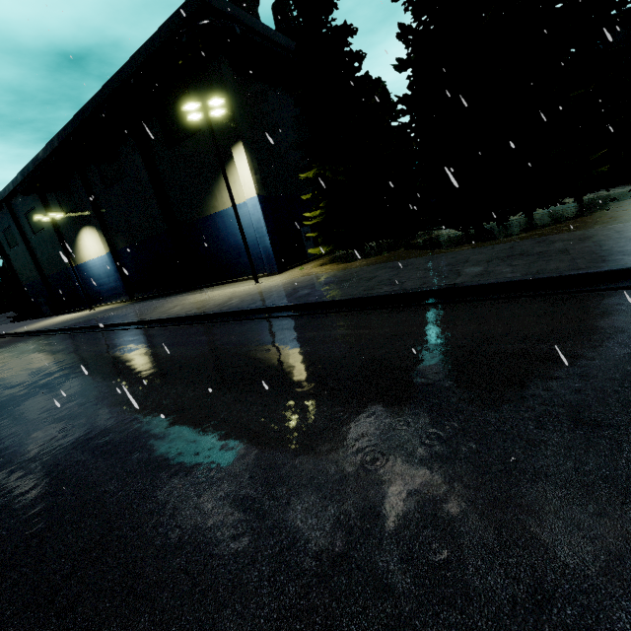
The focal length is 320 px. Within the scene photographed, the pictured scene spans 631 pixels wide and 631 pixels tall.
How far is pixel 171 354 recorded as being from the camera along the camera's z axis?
8.99m

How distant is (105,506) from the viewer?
3.51 m

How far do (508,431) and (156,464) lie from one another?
4.10m

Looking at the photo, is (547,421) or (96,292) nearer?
(547,421)

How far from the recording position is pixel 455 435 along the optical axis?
3.21m

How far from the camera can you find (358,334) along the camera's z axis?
6.73m

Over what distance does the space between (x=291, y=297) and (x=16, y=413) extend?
7.89m

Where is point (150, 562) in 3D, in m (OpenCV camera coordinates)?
(-1.40, 2.10, 2.68)

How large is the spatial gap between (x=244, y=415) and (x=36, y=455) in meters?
3.53

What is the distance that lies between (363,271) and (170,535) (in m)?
11.2

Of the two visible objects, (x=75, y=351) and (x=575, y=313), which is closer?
(x=575, y=313)

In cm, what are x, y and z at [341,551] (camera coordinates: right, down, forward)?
(20, 177, 236)

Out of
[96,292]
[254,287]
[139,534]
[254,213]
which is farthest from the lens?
[96,292]

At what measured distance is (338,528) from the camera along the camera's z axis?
255cm

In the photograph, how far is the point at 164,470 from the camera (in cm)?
386

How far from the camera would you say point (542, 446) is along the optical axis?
2.82m

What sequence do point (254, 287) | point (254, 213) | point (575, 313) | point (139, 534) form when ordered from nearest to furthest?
point (139, 534) → point (575, 313) → point (254, 287) → point (254, 213)

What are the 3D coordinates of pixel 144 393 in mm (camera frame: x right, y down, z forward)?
(-3541, 1623, 6531)

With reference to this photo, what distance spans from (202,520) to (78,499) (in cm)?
192

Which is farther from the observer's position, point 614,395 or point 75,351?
point 75,351

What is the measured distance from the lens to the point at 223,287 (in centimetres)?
2289

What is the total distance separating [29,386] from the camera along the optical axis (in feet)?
31.0

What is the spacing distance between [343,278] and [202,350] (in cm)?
618
